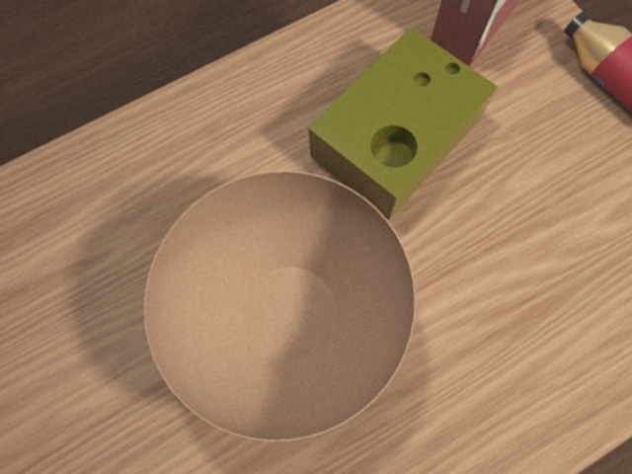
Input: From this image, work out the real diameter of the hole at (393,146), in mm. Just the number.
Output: 51
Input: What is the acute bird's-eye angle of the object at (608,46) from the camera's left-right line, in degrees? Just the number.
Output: 53
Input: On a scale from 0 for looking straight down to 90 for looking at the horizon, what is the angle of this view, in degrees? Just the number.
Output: 17
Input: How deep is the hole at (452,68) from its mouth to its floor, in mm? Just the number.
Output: 9
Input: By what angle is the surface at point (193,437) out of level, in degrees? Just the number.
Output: 0
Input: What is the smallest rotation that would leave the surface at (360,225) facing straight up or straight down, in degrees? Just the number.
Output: 66
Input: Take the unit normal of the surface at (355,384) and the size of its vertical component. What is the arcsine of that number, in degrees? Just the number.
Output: 31
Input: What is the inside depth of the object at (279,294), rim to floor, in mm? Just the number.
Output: 112
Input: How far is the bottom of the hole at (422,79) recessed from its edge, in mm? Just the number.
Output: 9
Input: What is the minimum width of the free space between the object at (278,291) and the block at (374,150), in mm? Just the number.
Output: 47
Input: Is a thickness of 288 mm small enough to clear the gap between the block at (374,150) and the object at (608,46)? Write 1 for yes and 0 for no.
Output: 0
